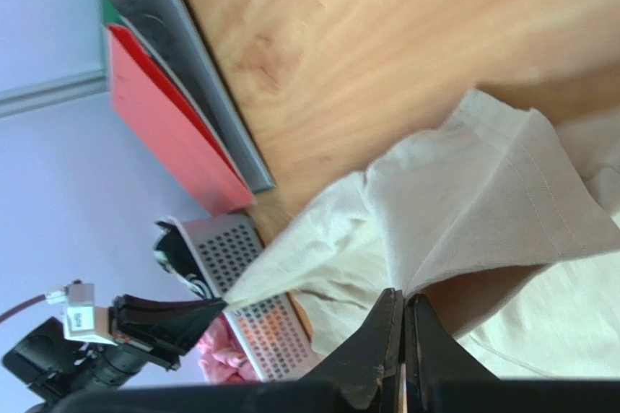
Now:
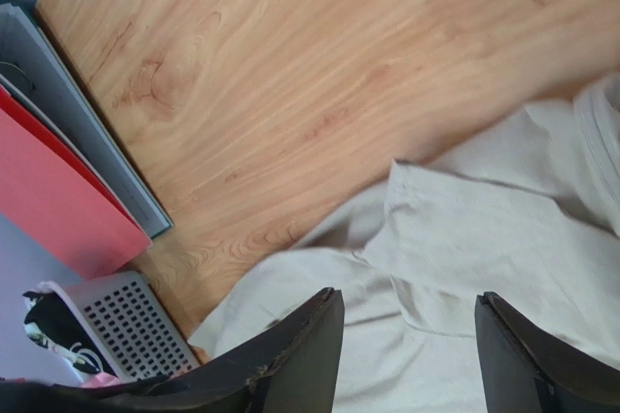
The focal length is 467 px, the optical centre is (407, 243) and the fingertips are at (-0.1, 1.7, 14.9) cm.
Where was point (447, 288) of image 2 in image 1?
[519, 319]
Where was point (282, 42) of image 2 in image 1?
[377, 45]
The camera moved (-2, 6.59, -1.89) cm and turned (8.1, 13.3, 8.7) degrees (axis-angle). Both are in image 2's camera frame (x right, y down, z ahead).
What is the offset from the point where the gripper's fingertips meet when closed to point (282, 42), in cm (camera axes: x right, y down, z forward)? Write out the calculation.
Match in image 1: (377, 45)
Lens distortion: small
With the camera's turn undone = (377, 45) rotated by (-8.1, -13.3, -8.7) degrees = (244, 126)
Parallax in y = 126 - 42 = 84 px
Pixels from centre = 126 - 243 = -117 px
Depth = (focal length * move down - pixels from centre * move ahead) / parallax = (467 * 6.59 - (-117) * (-1.89)) / 84 = (3077.53 - 221.13) / 84 = 2856.4 / 84 = 34.0 cm
Right of the camera = (x - centre x) * depth / focal length = (282 - 407) * 34.0 / 467 = -9.1 cm
Down from the camera = (y - centre y) * depth / focal length = (42 - 243) * 34.0 / 467 = -14.6 cm
Offset = (right, down, depth) - fingertips = (-9.1, -14.6, 34.0) - (-0.1, 1.7, 14.9) = (-9.0, -16.3, 19.1) cm
Is that point where the fingertips would close? no
